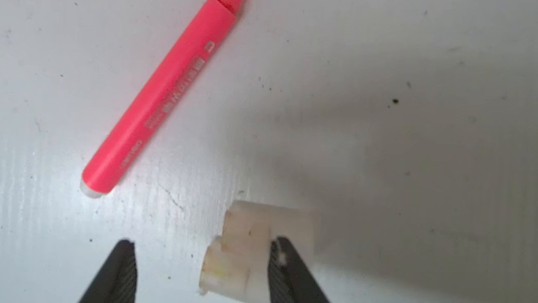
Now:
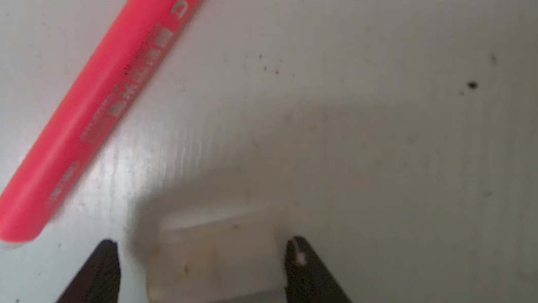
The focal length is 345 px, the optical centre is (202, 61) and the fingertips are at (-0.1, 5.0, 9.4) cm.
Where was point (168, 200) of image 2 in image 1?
[197, 171]
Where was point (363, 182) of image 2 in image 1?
[326, 164]
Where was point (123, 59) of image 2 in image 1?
[173, 77]
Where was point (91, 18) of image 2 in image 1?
[152, 50]
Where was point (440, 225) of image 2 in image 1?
[377, 194]
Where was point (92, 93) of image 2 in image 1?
[152, 98]
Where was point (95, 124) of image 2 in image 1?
[153, 117]
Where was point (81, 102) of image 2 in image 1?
[145, 103]
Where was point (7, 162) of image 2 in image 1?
[92, 141]
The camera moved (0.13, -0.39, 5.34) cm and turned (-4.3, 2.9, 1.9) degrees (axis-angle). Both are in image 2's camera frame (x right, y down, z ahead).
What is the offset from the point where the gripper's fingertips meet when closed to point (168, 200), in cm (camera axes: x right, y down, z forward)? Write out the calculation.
Match in image 1: (197, 171)
Lens distortion: small
Without the rotation = (197, 171) rotated by (4.3, -2.9, -1.9) degrees = (183, 144)
Disparity in y = 144 - 200 = -56 px
Pixels from centre = 144 - 61 = 83 px
Depth = (focal length * move down - pixels from centre * move ahead) / disparity = (345 * (-0.39) - 83 * 5.34) / (-56) = (-134.55 - 443.22) / (-56) = -577.77 / (-56) = 10.3 cm
Right of the camera ~ -1.0 cm
Down from the camera ~ 3.9 cm
Offset = (right, down, depth) - fingertips = (-1.0, 3.9, 10.3) - (-0.1, 5.0, 9.4) = (-0.9, -1.1, 0.9) cm
Would the fingertips close on that exact spot? maybe
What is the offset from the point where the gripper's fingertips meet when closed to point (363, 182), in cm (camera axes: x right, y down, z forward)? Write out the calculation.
Match in image 1: (326, 164)
Lens distortion: small
Without the rotation = (326, 164) rotated by (4.3, -2.9, -1.9) degrees = (307, 131)
Disparity in x = 307 - 363 = -56 px
Pixels from centre = 307 - 202 = 105 px
Depth = (focal length * move right - pixels from centre * move ahead) / disparity = (345 * 0.13 - 105 * 5.34) / (-56) = (44.85 - 560.7) / (-56) = -515.85 / (-56) = 9.2 cm
Right of the camera ~ 4.3 cm
Down from the camera ~ 3.0 cm
Offset = (right, down, depth) - fingertips = (4.3, 3.0, 9.2) - (-0.1, 5.0, 9.4) = (4.4, -2.0, -0.2) cm
Would the fingertips close on that exact spot? no
